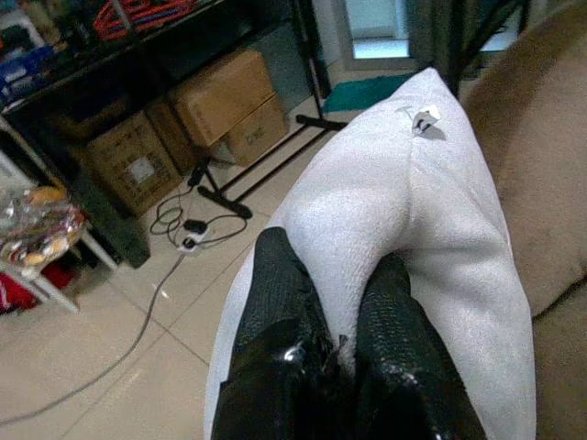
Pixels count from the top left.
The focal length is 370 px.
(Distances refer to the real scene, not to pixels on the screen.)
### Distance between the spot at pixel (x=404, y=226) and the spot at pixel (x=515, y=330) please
That's roughly 5.8 cm.

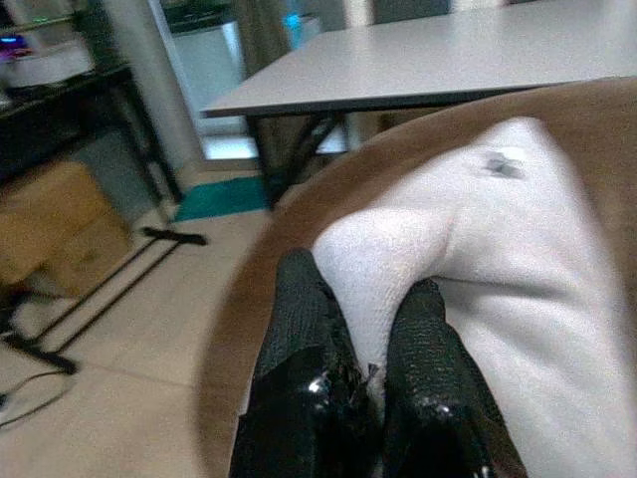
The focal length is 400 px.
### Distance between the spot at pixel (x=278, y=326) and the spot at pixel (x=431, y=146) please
That's roughly 42.5 cm.

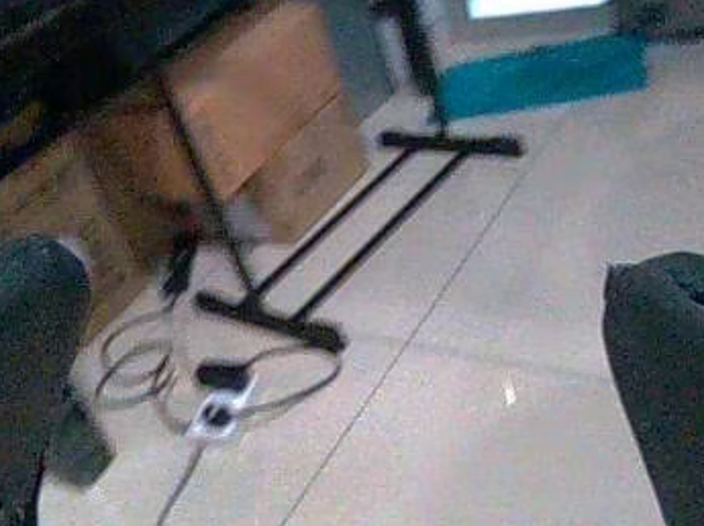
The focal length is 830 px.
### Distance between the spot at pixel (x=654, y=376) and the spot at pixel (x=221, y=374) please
That's roughly 124.9 cm.

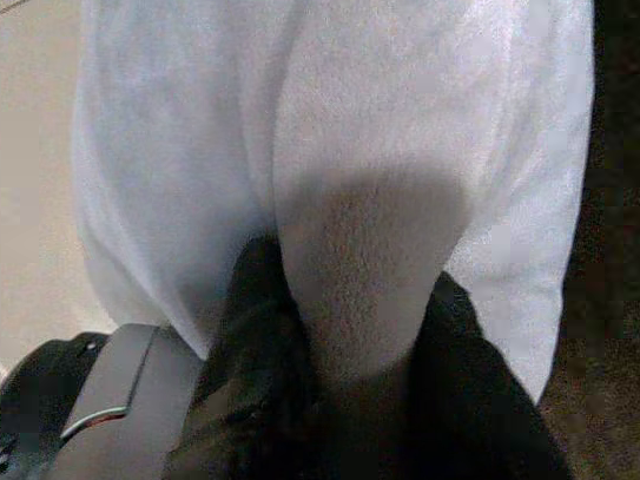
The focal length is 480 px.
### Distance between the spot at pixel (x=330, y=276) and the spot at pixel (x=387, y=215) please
That's roughly 1.1 cm.

